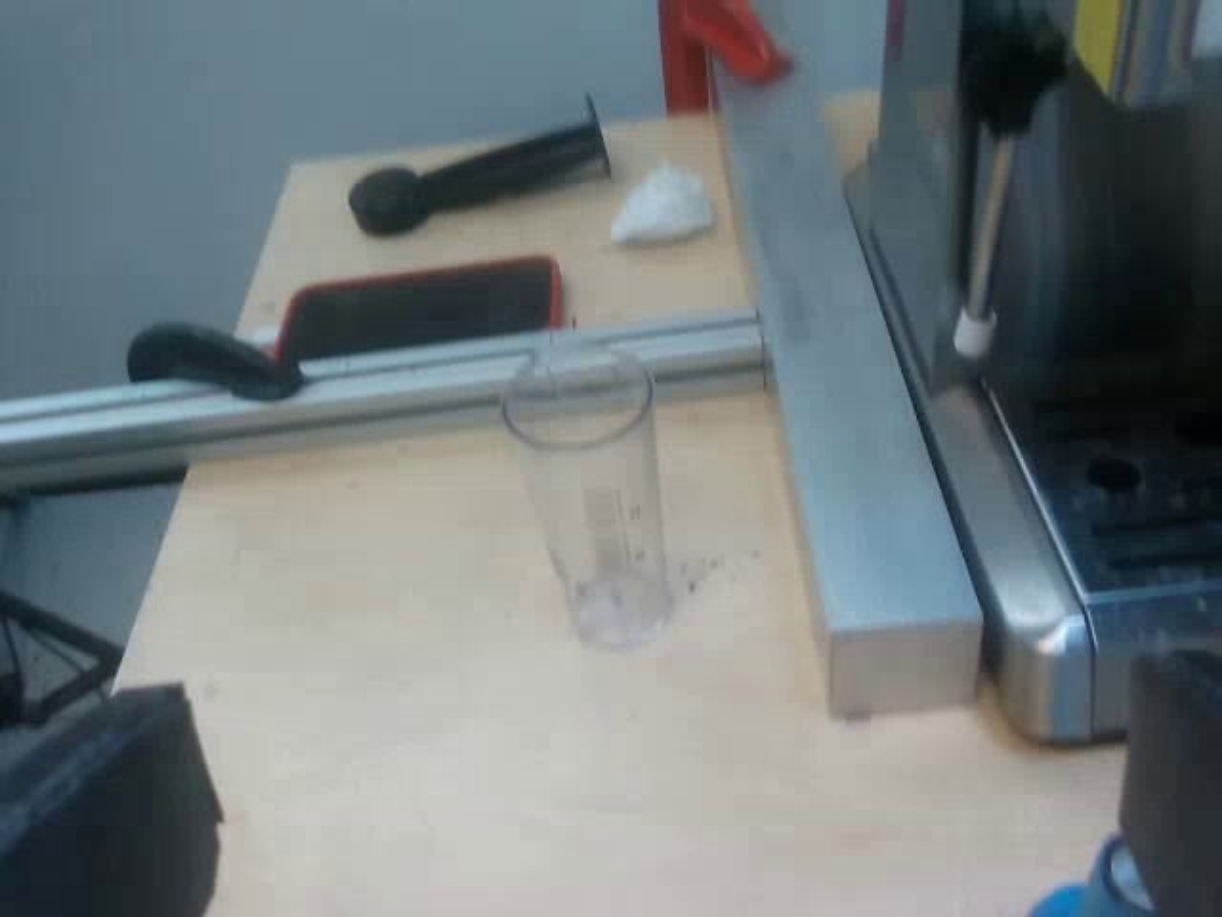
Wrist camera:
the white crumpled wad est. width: 5.0 centimeters
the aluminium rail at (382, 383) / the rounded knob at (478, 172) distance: 21.0 centimeters
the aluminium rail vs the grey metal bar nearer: The grey metal bar
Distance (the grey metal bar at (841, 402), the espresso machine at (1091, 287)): 10.0 centimeters
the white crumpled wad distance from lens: 64.6 centimeters
